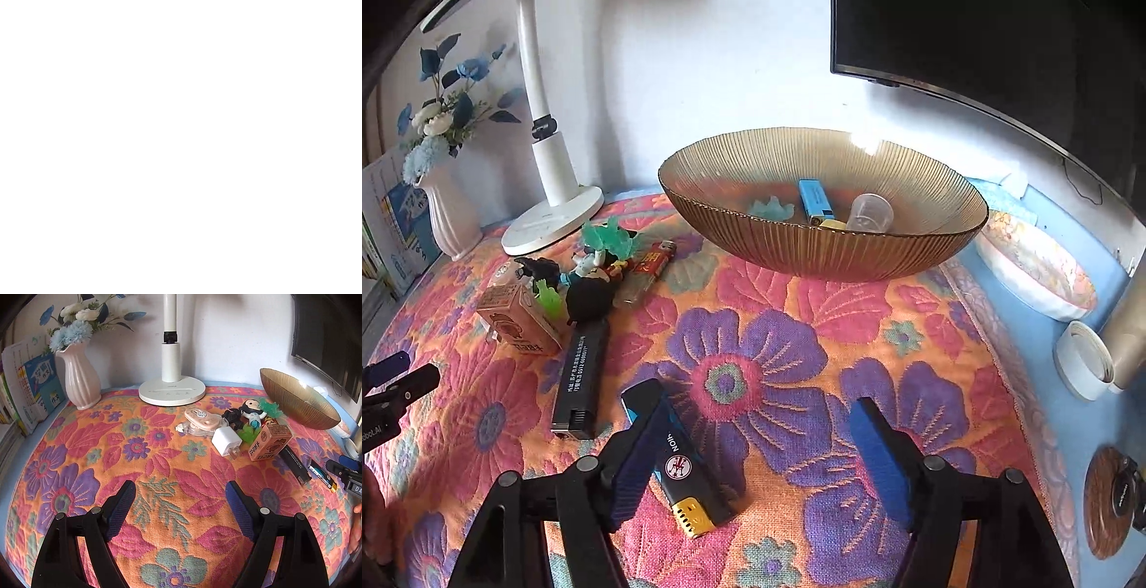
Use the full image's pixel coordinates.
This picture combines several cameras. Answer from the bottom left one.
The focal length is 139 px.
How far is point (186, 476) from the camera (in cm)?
15.6
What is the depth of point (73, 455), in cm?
17.2
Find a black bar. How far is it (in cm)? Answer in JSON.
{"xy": [295, 465], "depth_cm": 14.7}
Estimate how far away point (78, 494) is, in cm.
13.1
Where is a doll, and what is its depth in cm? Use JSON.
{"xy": [251, 411], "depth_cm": 21.8}
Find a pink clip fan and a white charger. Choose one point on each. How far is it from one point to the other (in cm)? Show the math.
Pink clip fan: at (202, 419), depth ≈ 19.1 cm
White charger: at (226, 441), depth ≈ 16.1 cm
Difference across the image ≈ 4.1 cm
Depth difference = 19.1 − 16.1 = 3.0 cm
Total distance = √(difference across the image² + depth difference²) = √(4.1² + 3.0²) = 5.1 cm
